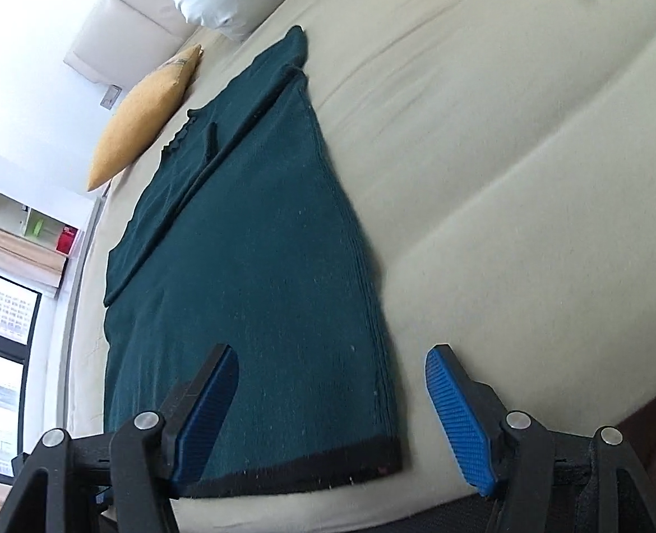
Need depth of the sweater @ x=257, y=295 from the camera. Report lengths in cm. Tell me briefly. 22.6 centimetres.
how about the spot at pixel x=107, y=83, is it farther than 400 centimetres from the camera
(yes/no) no
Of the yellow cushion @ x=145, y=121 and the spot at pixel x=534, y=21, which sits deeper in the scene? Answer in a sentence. The farther one is the yellow cushion @ x=145, y=121.
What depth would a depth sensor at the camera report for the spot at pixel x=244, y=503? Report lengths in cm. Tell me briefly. Somewhere near 17.5 centimetres.
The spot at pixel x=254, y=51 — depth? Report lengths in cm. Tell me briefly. Maybe 44.5 centimetres.
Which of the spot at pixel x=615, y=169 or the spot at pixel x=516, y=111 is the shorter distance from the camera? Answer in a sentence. That would be the spot at pixel x=615, y=169.
